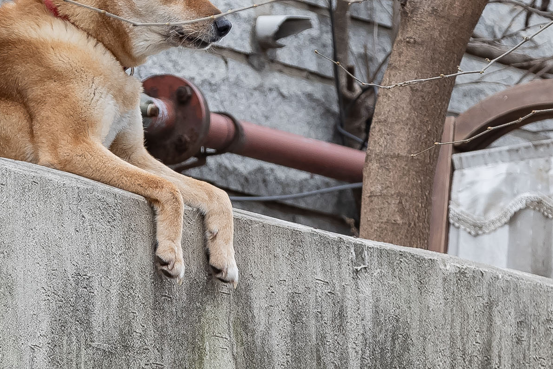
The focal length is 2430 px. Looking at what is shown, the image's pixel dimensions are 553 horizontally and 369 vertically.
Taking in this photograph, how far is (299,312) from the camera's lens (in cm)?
608

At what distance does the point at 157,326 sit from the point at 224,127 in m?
4.63

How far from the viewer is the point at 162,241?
5578 millimetres

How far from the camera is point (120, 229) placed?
18.1 ft

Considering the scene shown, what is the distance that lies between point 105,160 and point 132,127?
946mm

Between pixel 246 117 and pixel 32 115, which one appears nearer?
pixel 32 115

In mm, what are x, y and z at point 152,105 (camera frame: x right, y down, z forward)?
(-485, -308, 9510)

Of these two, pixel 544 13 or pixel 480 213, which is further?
pixel 544 13

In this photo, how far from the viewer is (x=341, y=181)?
11.3 meters

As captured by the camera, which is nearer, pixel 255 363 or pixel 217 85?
pixel 255 363

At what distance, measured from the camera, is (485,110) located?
398 inches

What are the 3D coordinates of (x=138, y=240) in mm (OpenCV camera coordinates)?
(-317, 127, 5595)

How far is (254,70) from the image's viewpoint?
37.1ft

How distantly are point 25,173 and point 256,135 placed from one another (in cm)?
533

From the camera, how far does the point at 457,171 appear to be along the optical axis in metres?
10.2

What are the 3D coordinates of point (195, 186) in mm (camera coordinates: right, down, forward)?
(-198, 4, 5953)

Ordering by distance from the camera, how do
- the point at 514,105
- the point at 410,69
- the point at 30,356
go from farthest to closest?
1. the point at 514,105
2. the point at 410,69
3. the point at 30,356

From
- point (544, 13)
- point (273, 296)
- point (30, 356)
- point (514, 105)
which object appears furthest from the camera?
point (544, 13)

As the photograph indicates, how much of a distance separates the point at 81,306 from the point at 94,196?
289 millimetres

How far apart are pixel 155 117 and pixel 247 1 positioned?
1743 mm

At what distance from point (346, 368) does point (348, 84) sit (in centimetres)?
538

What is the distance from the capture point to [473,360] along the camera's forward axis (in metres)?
6.75

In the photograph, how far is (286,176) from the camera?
11.4 metres
